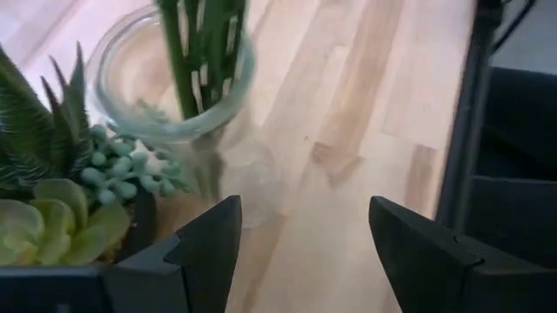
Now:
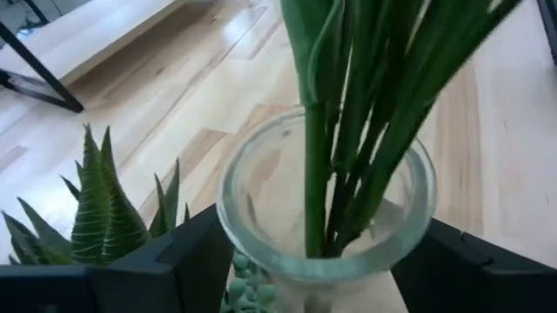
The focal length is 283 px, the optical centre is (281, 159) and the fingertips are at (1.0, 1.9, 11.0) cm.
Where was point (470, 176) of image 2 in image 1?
[371, 82]
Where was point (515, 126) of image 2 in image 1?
[424, 41]
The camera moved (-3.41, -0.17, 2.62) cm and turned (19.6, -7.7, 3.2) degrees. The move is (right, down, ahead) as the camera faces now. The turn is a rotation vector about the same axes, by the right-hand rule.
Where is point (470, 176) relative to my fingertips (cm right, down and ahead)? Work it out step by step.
Same point in image 1: (371, 82)
Lens distortion: small
Without the rotation = (371, 82) rotated by (-19.6, 7.7, -3.2) degrees = (409, 173)
Parallax in x = 409 - 470 = -61 px
Pixels from centre = 409 - 281 = 128 px
Depth = (focal length · move right - pixels from centre · move ahead) / parallax = (283 · (-3.41) - 128 · 2.62) / (-61) = (-965.03 - 335.36) / (-61) = -1300.39 / (-61) = 21.3 cm
Right of the camera ≈ 14.4 cm
Down from the camera ≈ 1.3 cm
Offset = (right, down, depth) - fingertips = (14.4, 1.3, 21.3) - (1.0, 1.9, 11.0) = (13.4, -0.6, 10.3) cm
Between the fingers? no
